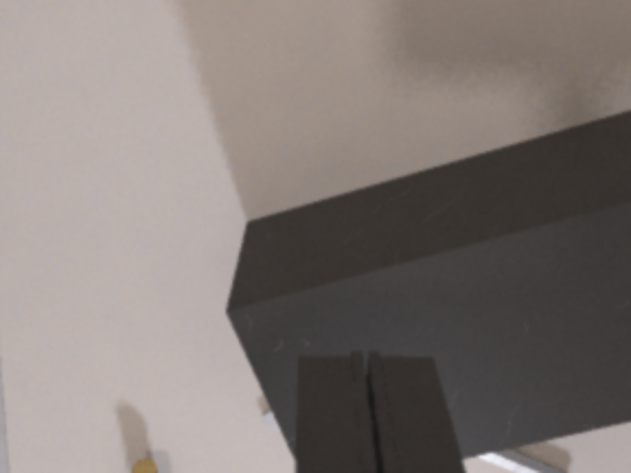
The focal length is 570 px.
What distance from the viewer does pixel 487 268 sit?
11.6cm

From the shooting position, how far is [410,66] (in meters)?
0.137

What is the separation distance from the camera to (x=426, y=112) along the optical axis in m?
0.142

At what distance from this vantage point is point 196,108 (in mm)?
142

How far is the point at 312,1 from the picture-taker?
5.09 inches

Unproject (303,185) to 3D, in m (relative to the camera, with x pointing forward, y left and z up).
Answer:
(0.152, 0.003, 0.014)

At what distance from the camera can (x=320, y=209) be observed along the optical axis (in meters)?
0.149

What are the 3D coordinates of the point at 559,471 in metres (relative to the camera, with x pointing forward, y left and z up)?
(0.199, -0.081, -0.077)

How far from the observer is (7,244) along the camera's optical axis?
0.161 meters

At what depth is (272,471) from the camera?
0.204 m
